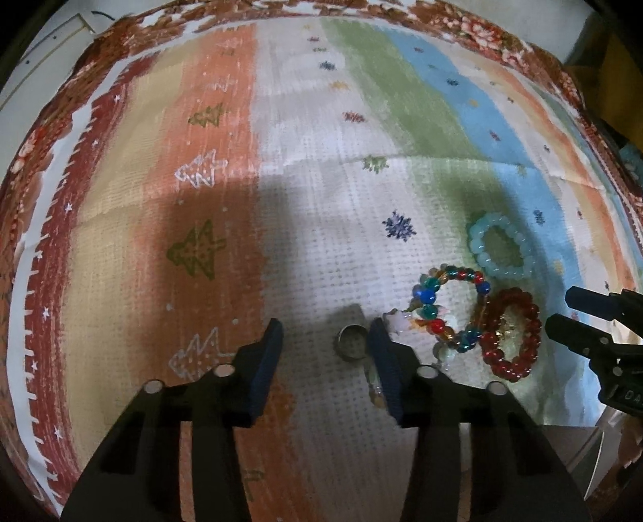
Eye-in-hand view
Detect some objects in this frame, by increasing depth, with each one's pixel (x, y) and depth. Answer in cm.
silver ring: [350, 343], 13.1 cm
multicolored bead bracelet: [426, 315], 13.2 cm
red bead bracelet: [520, 367], 13.4 cm
light blue bead bracelet: [477, 232], 16.6 cm

